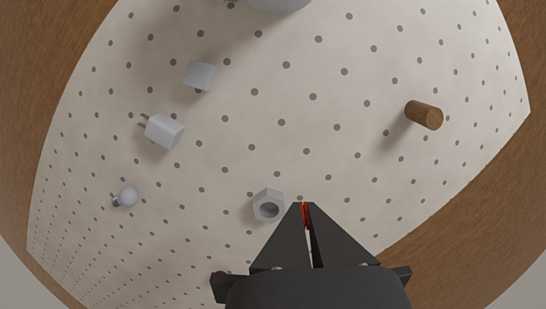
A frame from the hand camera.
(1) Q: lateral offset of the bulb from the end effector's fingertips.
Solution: Should be 22.7 cm left.
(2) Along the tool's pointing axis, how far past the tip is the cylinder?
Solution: 8.0 cm.
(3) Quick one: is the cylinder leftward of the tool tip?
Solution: no
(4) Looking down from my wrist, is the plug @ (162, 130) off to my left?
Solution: yes
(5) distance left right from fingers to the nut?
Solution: Around 3.2 cm left.
